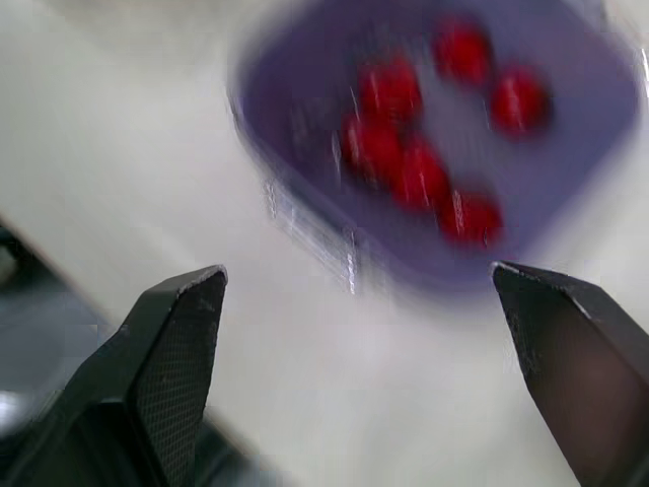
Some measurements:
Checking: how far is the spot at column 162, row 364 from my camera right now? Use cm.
6.2 centimeters
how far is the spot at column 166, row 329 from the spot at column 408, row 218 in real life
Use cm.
16.2 centimeters
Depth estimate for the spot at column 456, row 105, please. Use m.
0.216 meters
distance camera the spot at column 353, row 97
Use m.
0.212 meters
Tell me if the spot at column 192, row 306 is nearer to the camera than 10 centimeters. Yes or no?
Yes
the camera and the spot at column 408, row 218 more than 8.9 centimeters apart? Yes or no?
Yes
